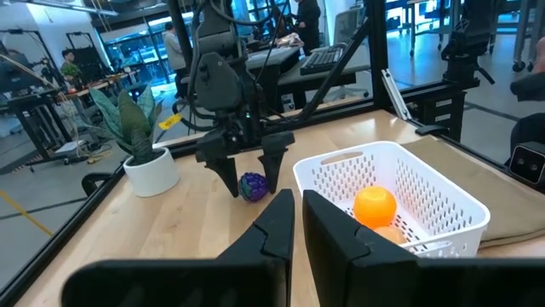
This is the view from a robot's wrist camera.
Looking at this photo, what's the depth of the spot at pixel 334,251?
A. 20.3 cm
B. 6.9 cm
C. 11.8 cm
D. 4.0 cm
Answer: B
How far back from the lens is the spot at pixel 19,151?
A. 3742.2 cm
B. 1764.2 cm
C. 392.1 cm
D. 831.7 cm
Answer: C
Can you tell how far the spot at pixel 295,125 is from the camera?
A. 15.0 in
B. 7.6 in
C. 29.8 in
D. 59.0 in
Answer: C
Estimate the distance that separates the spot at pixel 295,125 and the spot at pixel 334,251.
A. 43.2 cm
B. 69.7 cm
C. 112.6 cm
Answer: B
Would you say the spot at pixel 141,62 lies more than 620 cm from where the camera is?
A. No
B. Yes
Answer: A
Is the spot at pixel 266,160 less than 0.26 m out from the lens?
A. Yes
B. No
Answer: B
